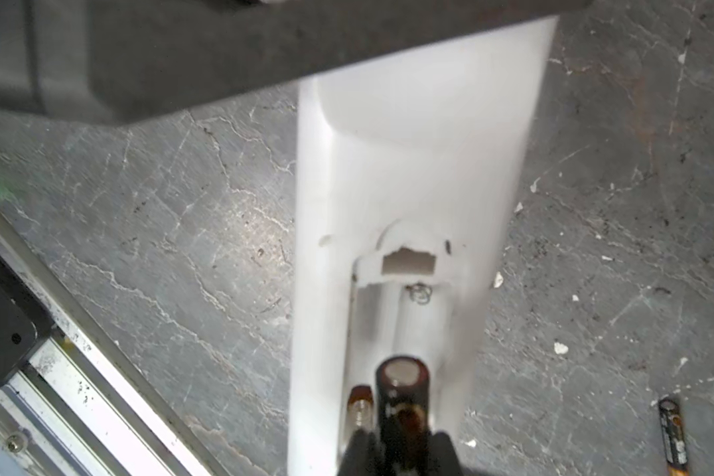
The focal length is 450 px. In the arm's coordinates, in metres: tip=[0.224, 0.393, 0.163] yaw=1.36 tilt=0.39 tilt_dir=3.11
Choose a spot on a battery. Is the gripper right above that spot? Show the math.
Battery: pixel (402, 404)
Where the gripper would land: (421, 270)
Error right in the image ≈ 0.001 m
Error up in the image ≈ 0.016 m (as if seen from straight overhead; perspective puts the point's pixel below the landing spot)
Image right, in the arm's axes = (cos(yaw), sin(yaw)) = (cos(1.36), sin(1.36)) = (0.209, 0.978)
Image up, in the arm's axes = (-sin(yaw), cos(yaw)) = (-0.978, 0.209)
Move = error right × image right + error up × image up = 0.001 × (0.209, 0.978) + 0.016 × (-0.978, 0.209) = (-0.015, 0.004) m
Target = tip + move = (0.224, 0.393) + (-0.015, 0.004) = (0.209, 0.397) m
Length of the move = √((-0.015)² + 0.004²) = 0.016 m
Lined up (within 0.02 m)? 0.016 < 0.02, so yes
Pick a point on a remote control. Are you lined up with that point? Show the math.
Remote control: pixel (402, 185)
Where the gripper would land: (421, 270)
Error right in the image ≈ 0.000 m
Error up in the image ≈ 0.053 m
Image right, in the arm's axes = (cos(yaw), sin(yaw)) = (cos(1.36), sin(1.36)) = (0.209, 0.978)
Image up, in the arm's axes = (-sin(yaw), cos(yaw)) = (-0.978, 0.209)
Move = error right × image right + error up × image up = 0.000 × (0.209, 0.978) + 0.053 × (-0.978, 0.209) = (-0.052, 0.011) m
Target = tip + move = (0.224, 0.393) + (-0.052, 0.011) = (0.172, 0.404) m
Length of the move = √((-0.052)² + 0.011²) = 0.053 m
Lined up (within 0.02 m)? 0.053 ≥ 0.02, so no
